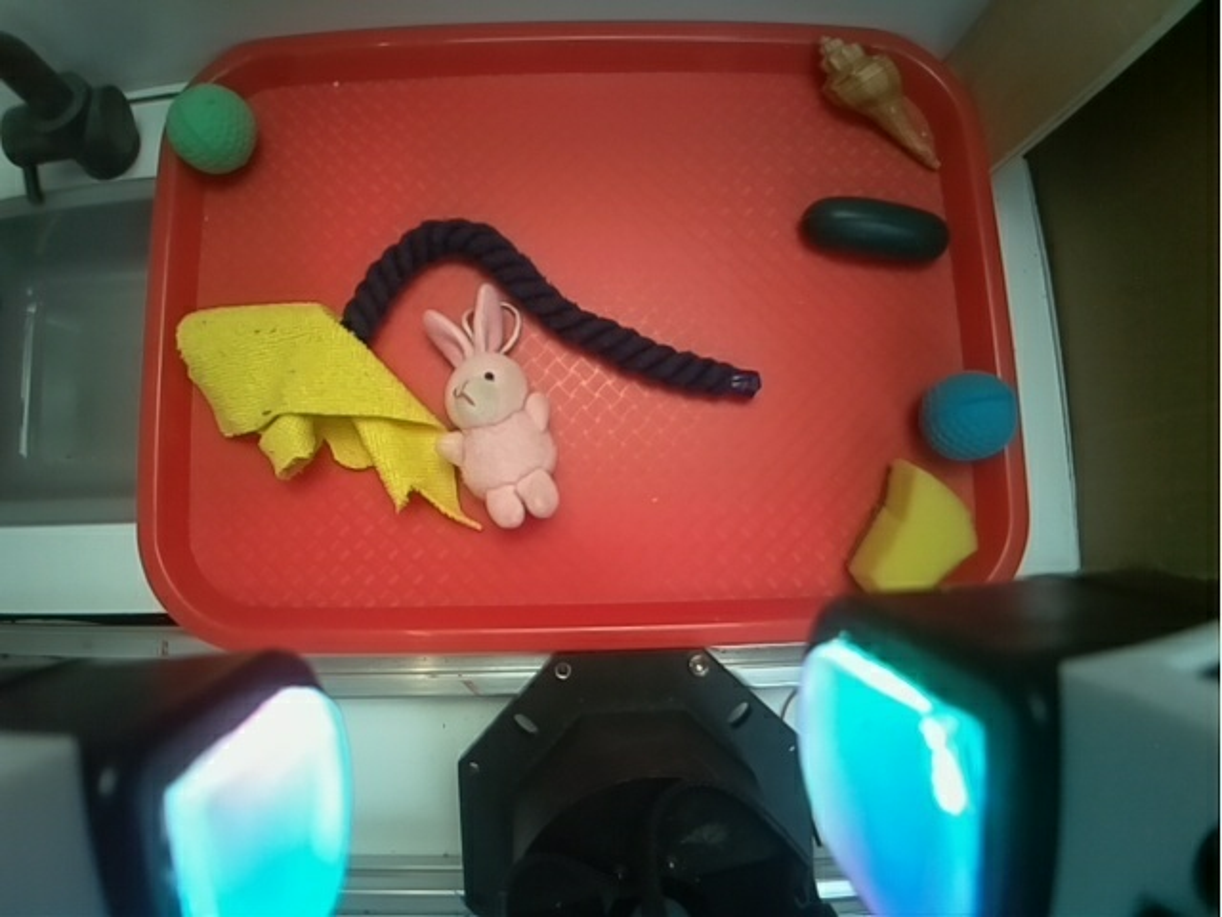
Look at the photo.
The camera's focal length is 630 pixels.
Slicing the image top to bottom at a point between the blue ball seen at (970,415) and the pink bunny, would the pink bunny be in the right or left half?
1) left
2) right
Answer: 1
To get the pink bunny sliding toward the blue ball seen at (970,415), which side of it do I hit, right or left, camera view?
1) left
2) right
Answer: 1
